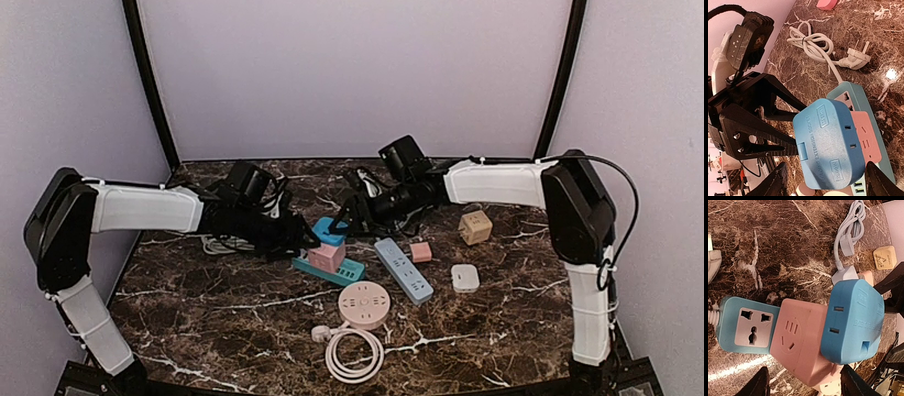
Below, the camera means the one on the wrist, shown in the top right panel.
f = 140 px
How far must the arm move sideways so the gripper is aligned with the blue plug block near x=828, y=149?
Measured left/right from the fingertips, the blue plug block near x=828, y=149 sits 0.1 centimetres right.
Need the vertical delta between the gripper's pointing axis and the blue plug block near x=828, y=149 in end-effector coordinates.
The TCP, moving up or down in the tool frame to center on the blue plug block near x=828, y=149, needs to go 1.9 centimetres up.
